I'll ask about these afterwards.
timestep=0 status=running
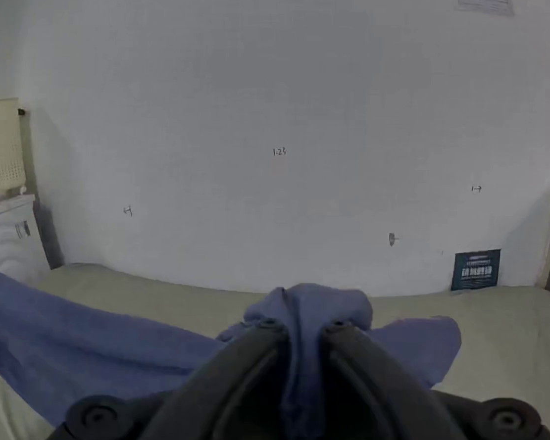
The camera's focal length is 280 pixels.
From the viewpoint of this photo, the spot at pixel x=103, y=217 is 1082 millimetres away.
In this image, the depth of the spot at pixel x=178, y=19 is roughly 742 millimetres.
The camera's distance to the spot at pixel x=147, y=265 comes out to 1087 millimetres.
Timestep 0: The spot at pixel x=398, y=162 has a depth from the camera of 744 millimetres.
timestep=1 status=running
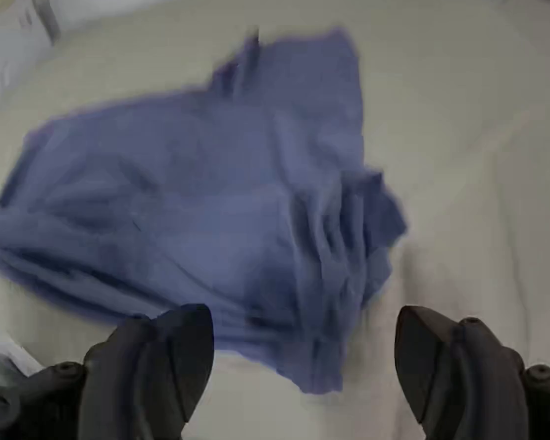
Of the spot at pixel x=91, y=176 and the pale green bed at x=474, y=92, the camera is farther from the spot at pixel x=91, y=176.
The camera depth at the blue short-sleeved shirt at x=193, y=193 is 263 millimetres.
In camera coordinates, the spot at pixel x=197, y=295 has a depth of 213 millimetres.
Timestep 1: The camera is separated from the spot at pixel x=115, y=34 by 663 millimetres.
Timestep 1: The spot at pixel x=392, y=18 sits 361 millimetres from the camera.
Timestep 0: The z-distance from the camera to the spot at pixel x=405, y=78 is 659 millimetres.
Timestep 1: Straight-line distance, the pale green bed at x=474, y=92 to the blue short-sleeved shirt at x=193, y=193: 331 millimetres.
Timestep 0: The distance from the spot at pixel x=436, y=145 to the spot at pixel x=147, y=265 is 1135 millimetres.
